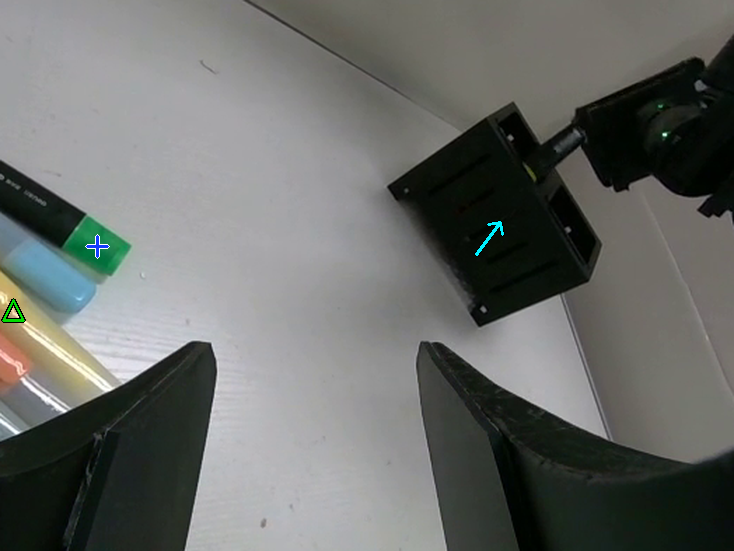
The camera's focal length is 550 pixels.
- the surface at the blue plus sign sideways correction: 134 millimeters to the left.
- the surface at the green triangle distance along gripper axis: 86 millimeters.
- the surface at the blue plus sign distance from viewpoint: 320 millimeters.
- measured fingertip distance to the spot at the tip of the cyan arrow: 444 millimeters.
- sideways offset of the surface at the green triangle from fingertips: 157 millimeters to the left.
